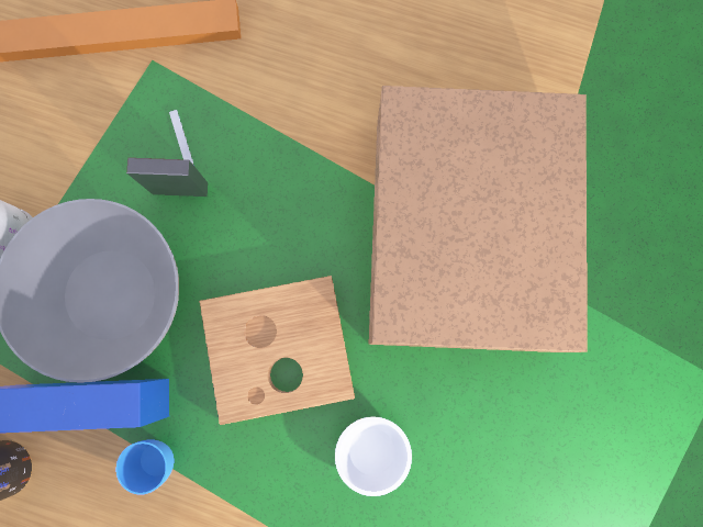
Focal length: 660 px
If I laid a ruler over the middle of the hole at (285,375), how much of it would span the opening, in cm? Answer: 3.4
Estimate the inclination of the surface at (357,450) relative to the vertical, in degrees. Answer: 90
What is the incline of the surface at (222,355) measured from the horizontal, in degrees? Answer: 0
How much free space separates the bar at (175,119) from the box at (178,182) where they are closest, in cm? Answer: 0.6
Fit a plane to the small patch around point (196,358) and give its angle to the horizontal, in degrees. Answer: 0
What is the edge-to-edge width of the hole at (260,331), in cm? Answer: 3.1
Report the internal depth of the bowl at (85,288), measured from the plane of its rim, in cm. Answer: 6.2
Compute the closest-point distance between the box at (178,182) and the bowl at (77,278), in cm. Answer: 2.7
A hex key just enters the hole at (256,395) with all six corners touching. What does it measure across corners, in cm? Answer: 1.7
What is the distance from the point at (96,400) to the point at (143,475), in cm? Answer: 11.5
